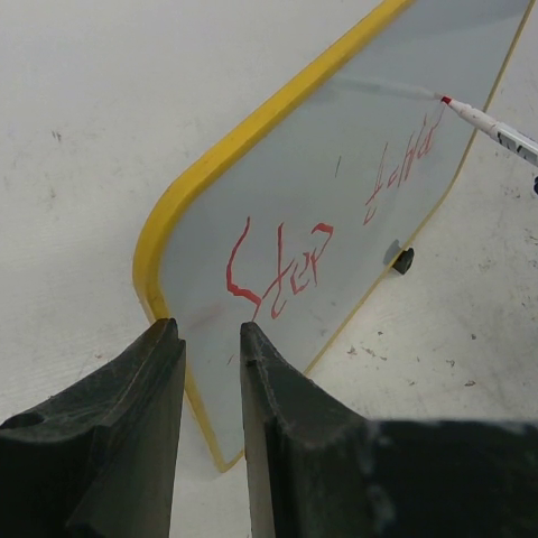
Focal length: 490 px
Operator: So in this shot, is the board at (281, 224) right or left of the white marker at (519, 145)?
Robot: left
Operator: So if the arm pushes the gripper 100 mm forward, do the fingertips end up past the board at (281, 224) or not? (yes/no)
Robot: yes
